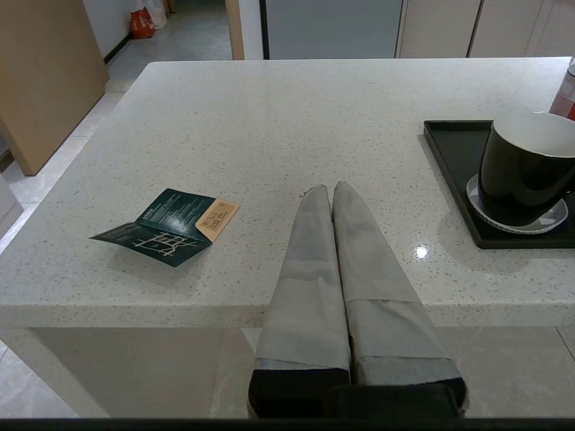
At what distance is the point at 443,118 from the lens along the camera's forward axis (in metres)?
0.597

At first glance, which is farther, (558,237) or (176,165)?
(176,165)

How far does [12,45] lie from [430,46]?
2024 millimetres

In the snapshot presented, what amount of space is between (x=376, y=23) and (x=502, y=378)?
1579 millimetres

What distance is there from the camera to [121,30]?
11.665 feet

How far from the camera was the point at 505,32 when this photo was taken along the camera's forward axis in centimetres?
186.5

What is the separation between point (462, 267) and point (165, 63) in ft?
2.291

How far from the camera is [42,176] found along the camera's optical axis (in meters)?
2.046

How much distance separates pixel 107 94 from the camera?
2.954 metres

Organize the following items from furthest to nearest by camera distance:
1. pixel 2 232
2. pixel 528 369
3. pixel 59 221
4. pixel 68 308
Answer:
1. pixel 2 232
2. pixel 528 369
3. pixel 59 221
4. pixel 68 308

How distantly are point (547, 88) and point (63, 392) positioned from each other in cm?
86.8

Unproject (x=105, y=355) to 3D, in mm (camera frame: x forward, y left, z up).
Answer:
(452, 210, -163)

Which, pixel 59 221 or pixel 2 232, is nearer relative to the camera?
pixel 59 221

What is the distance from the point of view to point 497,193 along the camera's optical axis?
383 millimetres

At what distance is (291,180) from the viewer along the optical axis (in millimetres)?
486

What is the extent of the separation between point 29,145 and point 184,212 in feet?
6.532

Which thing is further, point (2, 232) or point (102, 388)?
point (2, 232)

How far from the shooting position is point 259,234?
0.414 meters

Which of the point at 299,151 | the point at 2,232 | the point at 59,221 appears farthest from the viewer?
the point at 2,232

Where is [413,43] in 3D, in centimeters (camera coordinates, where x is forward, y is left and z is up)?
(191.6, -62.4, 85.0)

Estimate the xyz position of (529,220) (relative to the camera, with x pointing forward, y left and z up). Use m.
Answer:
(0.387, -0.245, -0.005)

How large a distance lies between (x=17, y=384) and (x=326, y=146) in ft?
4.094

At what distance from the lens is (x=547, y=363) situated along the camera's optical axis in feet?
3.800
